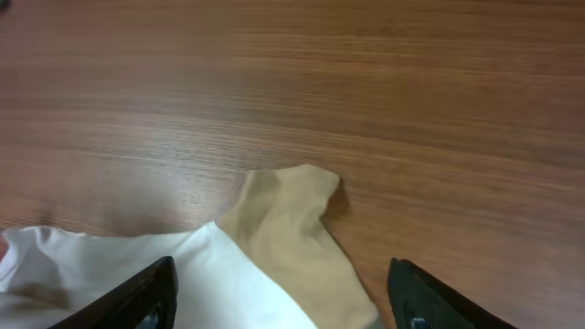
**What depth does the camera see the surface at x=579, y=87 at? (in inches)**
The surface at x=579, y=87 sits about 8.1 inches away.

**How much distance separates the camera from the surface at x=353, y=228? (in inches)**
I'd say 8.3 inches.

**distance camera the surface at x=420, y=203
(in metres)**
Looks like 0.206 metres.

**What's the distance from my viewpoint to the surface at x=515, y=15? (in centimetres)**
23.0 centimetres or so.

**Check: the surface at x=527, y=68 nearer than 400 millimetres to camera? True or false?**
True.

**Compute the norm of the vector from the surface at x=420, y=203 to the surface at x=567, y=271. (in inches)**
Approximately 3.5 inches.

